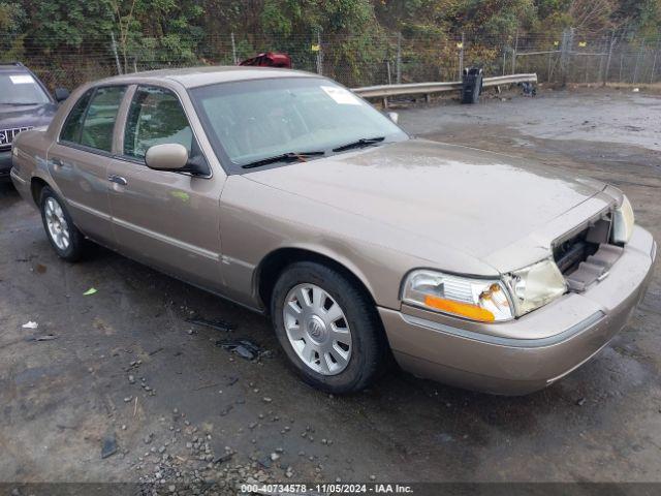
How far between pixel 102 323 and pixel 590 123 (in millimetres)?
12188

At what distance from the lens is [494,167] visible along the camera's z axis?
345 cm

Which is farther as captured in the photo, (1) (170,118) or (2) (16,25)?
(2) (16,25)

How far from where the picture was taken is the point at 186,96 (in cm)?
357

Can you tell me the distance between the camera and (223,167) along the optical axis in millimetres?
3281

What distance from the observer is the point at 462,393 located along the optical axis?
310 cm

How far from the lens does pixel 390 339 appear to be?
2.66 metres

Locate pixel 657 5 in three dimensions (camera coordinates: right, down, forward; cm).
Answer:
(1718, -1273, 2914)

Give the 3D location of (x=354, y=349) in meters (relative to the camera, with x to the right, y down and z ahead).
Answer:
(0.12, 0.52, 2.84)

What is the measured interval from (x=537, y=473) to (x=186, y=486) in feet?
5.24

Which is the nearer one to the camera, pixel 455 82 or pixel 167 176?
pixel 167 176

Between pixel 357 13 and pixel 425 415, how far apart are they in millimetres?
16653

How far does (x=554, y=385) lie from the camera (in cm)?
312

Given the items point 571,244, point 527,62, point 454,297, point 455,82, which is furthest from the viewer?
point 527,62

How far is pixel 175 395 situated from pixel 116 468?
0.57 m

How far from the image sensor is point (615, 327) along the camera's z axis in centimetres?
273

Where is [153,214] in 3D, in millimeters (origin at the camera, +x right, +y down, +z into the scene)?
(-1189, -225, 3721)

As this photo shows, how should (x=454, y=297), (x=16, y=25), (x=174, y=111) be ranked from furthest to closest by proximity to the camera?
(x=16, y=25) → (x=174, y=111) → (x=454, y=297)

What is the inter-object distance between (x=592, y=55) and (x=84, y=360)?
985 inches

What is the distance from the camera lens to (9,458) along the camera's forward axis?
2721mm

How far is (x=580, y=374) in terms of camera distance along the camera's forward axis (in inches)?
127

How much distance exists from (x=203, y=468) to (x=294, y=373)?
85cm

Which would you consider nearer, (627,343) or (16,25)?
(627,343)
